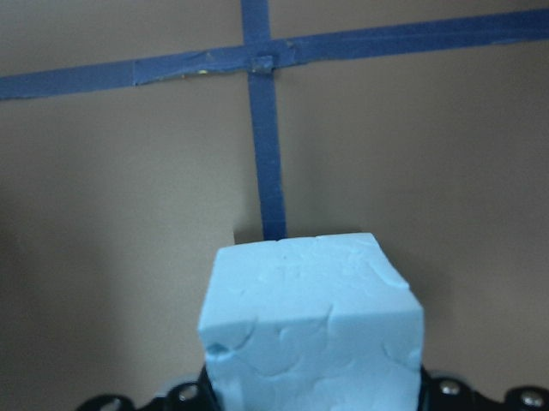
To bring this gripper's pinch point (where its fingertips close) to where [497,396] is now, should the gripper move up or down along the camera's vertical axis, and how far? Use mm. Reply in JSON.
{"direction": "down", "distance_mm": 25}

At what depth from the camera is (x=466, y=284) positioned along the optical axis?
6.34 inches

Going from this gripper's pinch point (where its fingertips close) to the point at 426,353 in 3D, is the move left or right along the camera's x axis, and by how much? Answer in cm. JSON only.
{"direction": "right", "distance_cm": 5.3}

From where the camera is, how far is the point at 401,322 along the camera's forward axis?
0.104 metres

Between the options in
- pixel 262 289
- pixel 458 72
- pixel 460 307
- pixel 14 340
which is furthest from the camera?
pixel 14 340

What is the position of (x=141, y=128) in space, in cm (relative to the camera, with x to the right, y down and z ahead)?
(-5.4, -3.1, 16.2)

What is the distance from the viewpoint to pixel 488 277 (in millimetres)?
159

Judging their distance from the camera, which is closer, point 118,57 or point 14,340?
point 118,57

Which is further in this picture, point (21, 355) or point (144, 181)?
point (21, 355)

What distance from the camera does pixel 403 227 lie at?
15.8 centimetres

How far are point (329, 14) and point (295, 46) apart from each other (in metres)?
0.016

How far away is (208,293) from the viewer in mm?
122

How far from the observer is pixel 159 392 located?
18.7 centimetres

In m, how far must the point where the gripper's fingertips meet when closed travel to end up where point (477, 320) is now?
0.072

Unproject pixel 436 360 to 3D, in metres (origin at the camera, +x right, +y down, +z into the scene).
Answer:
(0.069, 0.067, 0.171)

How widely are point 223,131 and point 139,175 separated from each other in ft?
0.135

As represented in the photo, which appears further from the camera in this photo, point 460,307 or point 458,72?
point 460,307

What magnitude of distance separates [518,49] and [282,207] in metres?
0.102

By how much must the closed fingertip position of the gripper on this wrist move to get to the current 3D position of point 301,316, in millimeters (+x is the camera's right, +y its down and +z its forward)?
(-5, -29, -56)

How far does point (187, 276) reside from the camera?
0.176 metres

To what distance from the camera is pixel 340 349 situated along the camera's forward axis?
0.106m

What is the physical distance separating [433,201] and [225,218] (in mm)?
83

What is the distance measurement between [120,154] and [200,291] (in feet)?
0.223

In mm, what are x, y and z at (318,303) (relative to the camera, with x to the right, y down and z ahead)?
(12, 27, 109)

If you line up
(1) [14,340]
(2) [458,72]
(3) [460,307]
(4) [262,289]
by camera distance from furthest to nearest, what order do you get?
(1) [14,340] > (3) [460,307] > (2) [458,72] > (4) [262,289]

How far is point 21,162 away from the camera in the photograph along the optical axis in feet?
0.565

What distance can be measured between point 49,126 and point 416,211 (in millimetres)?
154
